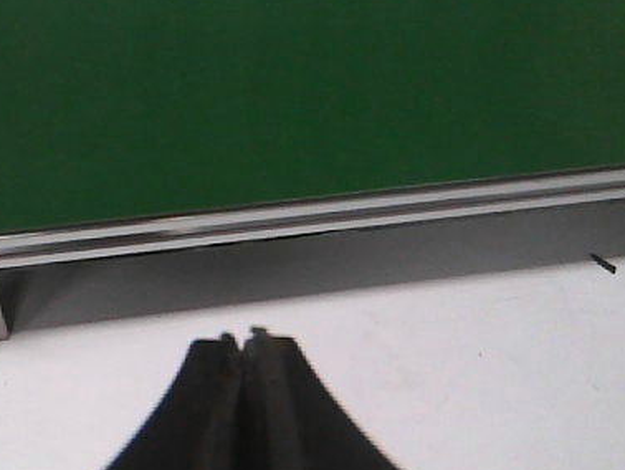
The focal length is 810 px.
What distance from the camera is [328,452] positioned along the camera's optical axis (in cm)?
8.5

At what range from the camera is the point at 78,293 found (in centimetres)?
34.9

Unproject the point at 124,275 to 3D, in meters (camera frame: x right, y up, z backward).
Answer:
(-0.084, -0.018, -0.358)

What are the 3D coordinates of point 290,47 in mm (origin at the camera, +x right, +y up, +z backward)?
(-10, 83, -355)

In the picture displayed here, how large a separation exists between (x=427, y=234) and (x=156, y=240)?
14.8cm

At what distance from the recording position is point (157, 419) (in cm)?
9.2

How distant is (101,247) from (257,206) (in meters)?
0.060

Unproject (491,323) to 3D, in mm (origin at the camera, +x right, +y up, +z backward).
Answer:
(79, -39, -372)

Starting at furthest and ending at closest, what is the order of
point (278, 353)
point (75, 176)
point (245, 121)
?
1. point (245, 121)
2. point (75, 176)
3. point (278, 353)

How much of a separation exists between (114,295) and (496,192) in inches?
6.56

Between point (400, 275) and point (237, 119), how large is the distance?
110 mm

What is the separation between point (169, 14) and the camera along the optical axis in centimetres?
35.6

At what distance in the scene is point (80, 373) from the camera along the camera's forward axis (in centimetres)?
32.8

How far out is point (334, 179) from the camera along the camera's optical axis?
31.5cm

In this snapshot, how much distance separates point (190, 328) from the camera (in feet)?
1.143

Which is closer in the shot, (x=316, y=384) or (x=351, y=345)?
(x=316, y=384)

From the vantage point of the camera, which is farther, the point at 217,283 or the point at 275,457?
the point at 217,283

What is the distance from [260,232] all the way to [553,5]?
0.630 feet

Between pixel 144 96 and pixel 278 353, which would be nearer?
pixel 278 353

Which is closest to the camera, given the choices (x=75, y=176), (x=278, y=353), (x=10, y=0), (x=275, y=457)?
(x=275, y=457)

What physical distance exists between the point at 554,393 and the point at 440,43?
159 mm

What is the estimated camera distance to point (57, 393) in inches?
12.68

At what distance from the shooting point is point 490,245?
39.7 cm
